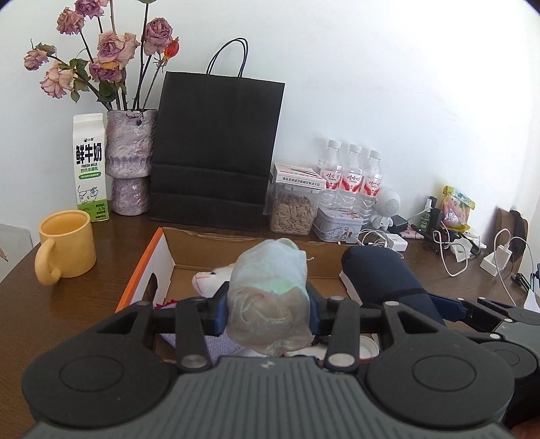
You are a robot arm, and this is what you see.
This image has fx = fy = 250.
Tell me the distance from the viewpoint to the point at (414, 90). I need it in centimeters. It's 57.8 cm away.
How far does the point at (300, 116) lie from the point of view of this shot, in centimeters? The camera is 58.6 cm from the point at (300, 116).
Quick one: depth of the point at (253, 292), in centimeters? Roughly 11.4 cm from the viewpoint.
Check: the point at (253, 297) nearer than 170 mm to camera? yes
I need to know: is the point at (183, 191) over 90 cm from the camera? no
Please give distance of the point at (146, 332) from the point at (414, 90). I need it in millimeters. About 819 mm.
